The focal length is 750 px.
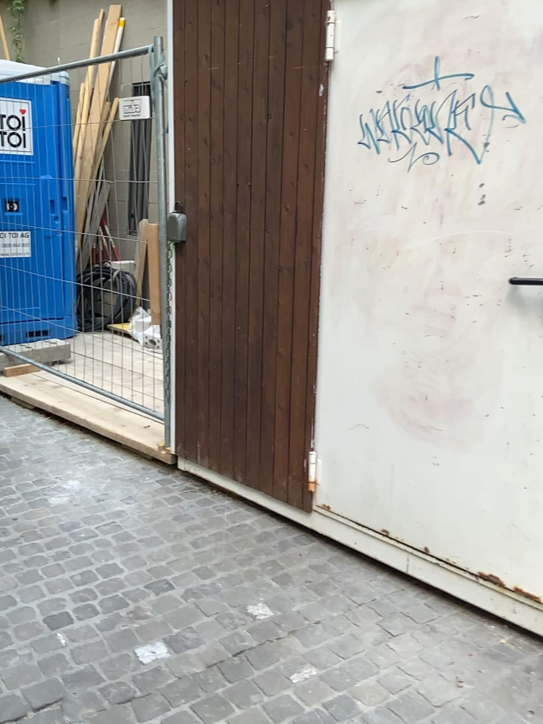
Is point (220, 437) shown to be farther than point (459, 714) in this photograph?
Yes

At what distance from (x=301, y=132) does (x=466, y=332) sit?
40.2 inches

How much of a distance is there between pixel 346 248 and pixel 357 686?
1498 mm

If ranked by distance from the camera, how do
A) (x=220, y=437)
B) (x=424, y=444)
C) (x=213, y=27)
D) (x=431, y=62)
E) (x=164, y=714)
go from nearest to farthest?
1. (x=164, y=714)
2. (x=431, y=62)
3. (x=424, y=444)
4. (x=213, y=27)
5. (x=220, y=437)

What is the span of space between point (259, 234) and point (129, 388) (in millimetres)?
1946

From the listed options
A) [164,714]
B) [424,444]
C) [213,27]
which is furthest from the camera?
[213,27]

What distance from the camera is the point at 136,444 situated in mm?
4093

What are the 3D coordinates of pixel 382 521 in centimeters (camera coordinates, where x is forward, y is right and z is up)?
(287, 42, -61)

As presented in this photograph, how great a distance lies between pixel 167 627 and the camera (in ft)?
8.33

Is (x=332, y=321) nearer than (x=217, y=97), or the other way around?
(x=332, y=321)

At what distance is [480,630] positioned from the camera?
8.36ft

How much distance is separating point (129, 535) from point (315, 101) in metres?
1.91

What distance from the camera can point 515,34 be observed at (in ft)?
7.23

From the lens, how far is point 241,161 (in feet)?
10.2

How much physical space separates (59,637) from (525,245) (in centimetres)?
195

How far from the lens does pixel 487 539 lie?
2.54 m

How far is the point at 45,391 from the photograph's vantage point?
4851 millimetres

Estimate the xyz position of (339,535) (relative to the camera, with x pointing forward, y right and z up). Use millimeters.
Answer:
(3013, 275, -699)

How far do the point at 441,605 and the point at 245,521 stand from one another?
99 centimetres

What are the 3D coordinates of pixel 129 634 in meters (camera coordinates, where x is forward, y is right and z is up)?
(2.49, -0.47, -0.90)

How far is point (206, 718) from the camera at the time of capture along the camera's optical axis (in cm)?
212

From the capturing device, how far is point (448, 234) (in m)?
2.47

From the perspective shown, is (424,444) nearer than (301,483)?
Yes
